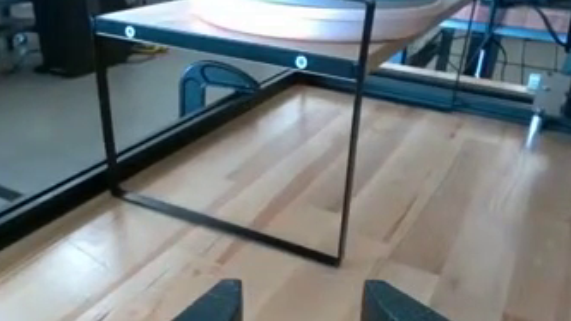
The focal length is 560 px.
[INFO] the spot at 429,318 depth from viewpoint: 8.6 cm
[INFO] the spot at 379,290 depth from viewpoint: 9.9 cm
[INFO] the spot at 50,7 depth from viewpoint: 358.4 cm
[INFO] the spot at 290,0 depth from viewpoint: 32.7 cm
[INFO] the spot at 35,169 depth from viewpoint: 239.2 cm
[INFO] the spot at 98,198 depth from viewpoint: 45.6 cm
